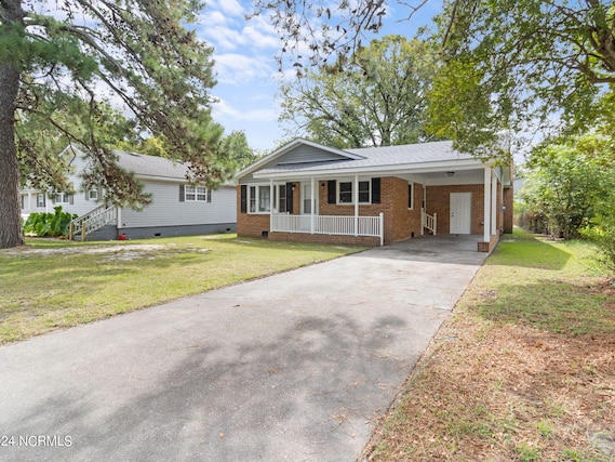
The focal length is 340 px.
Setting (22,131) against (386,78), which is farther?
(386,78)

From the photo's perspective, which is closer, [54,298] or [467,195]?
[54,298]

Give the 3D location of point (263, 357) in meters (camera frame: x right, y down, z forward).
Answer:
(-0.42, 1.21, 3.29)

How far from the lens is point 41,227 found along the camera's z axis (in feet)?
58.0

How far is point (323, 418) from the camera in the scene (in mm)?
2321

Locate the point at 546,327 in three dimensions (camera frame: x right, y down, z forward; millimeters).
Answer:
(2777, 1117, 3870)

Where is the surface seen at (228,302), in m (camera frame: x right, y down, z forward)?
(-1.19, 1.08, 5.25)

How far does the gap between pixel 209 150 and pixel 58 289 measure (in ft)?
19.2

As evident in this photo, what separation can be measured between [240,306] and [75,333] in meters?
1.95

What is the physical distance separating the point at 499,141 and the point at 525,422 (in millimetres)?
8118

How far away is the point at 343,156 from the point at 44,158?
12.3 m

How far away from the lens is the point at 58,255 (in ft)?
33.8

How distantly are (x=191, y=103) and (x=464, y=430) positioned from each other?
11.0 metres

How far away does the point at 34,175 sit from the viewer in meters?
15.2

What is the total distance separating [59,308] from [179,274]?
2.58 m

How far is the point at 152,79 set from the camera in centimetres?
1043

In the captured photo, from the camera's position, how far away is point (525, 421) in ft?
7.13

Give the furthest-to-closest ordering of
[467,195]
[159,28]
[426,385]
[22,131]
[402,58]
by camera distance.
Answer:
1. [402,58]
2. [467,195]
3. [22,131]
4. [159,28]
5. [426,385]

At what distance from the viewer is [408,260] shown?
918 cm

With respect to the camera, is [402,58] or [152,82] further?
[402,58]

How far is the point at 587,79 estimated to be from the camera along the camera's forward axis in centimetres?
675

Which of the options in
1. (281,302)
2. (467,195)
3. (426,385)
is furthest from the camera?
(467,195)

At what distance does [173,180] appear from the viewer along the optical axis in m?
18.7
